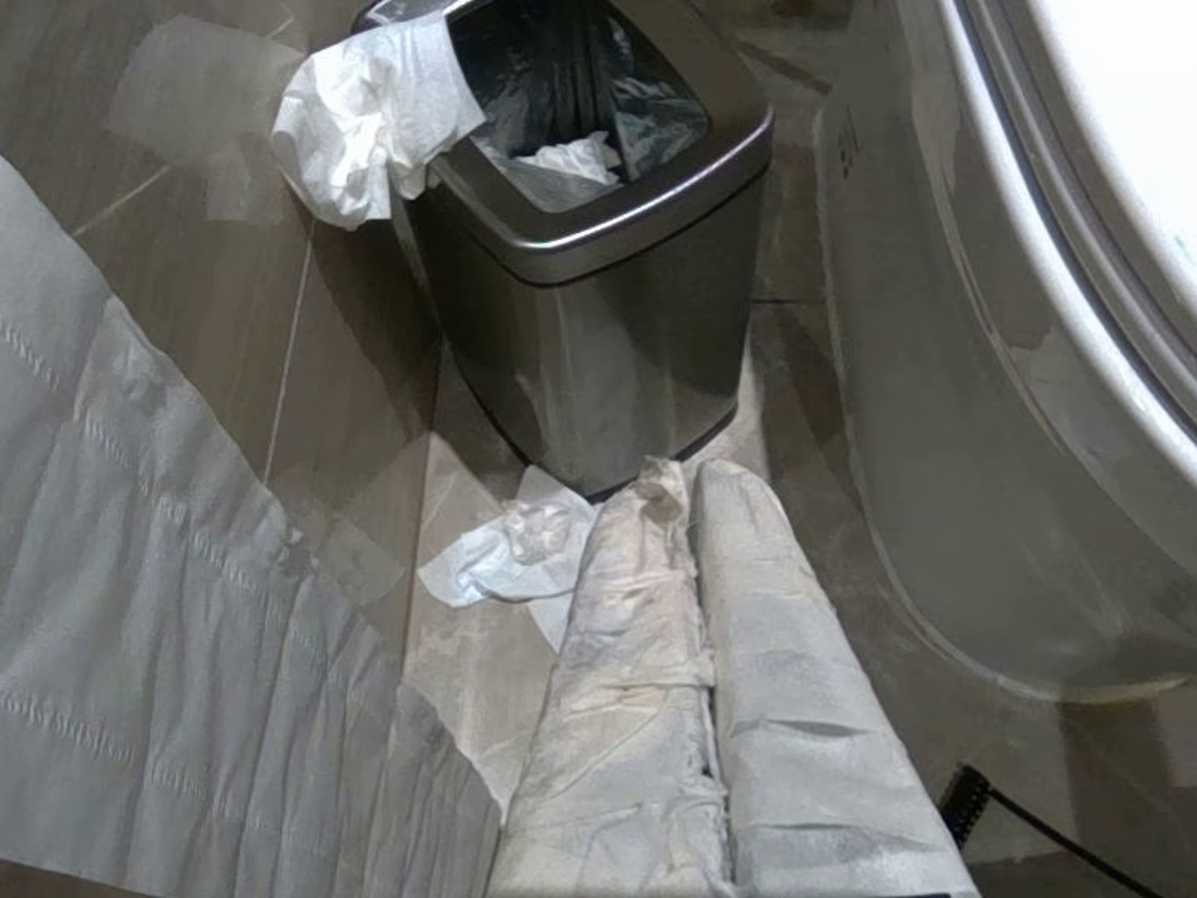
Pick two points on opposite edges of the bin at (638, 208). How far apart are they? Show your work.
Physical size ≈ 19.9 cm
Edge pixels: (415, 252), (761, 185)
Size in the image = √((761 - 415)² + (252 - 185)²) = 352 px
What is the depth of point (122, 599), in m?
0.200
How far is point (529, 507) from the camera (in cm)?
76.0
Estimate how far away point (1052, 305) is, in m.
0.354
